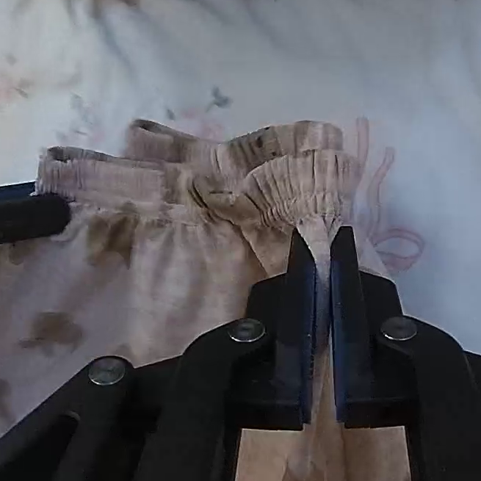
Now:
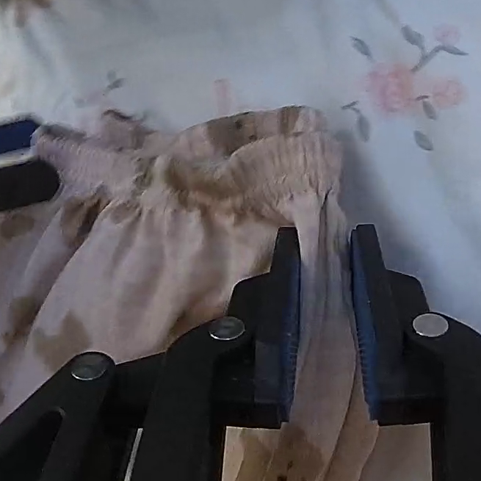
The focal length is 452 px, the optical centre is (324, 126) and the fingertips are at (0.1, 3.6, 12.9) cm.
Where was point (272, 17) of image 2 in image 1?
[420, 64]
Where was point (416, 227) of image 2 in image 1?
out of view
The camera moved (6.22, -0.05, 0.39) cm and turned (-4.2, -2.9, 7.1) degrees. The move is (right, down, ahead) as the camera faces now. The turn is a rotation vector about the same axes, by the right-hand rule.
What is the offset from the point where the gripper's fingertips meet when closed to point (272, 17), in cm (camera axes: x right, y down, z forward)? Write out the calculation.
Same point in image 1: (420, 64)
Lens distortion: small
With the camera's turn undone = (420, 64) rotated by (4.2, 2.9, -7.1) degrees = (435, 16)
Disparity in x = 435 − 272 = 163 px
Pixels from centre = 435 − 324 = 111 px
Depth = (focal length × move right − pixels from centre × move ahead) ÷ disparity = (452 × 6.22 − 111 × 0.39) ÷ 163 = (2811.44 − 43.29) ÷ 163 = 2768.15 ÷ 163 = 17.0 cm
Right of the camera = (x − centre x) × depth ÷ focal length = (272 − 324) × 17.0 ÷ 452 = -2.0 cm
Down from the camera = (y − centre y) × depth ÷ focal length = (17 − 126) × 17.0 ÷ 452 = -4.1 cm
From the fingertips = (right, down, depth) − fingertips = (-2.0, -4.1, 17.0) − (0.1, 3.6, 12.9) = (-2.1, -7.7, 4.1) cm
If I closed now, would that point be between the fingertips? no
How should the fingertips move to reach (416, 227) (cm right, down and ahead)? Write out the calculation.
Same point in image 1: out of view, so can't triangulate
Depth by eye ≈ 12.4 cm
Right of the camera = (x − centre x) × depth ÷ focal length = (416 − 324) × 12.4 ÷ 452 = 2.5 cm
Down from the camera = (y − centre y) × depth ÷ focal length = (227 − 126) × 12.4 ÷ 452 = 2.8 cm
From the fingertips = (right, down, depth) − fingertips = (2.5, 2.8, 12.4) − (0.1, 3.6, 12.9) = (2.4, -0.8, -0.5) cm
If I closed now, would that point be between the fingertips? maybe
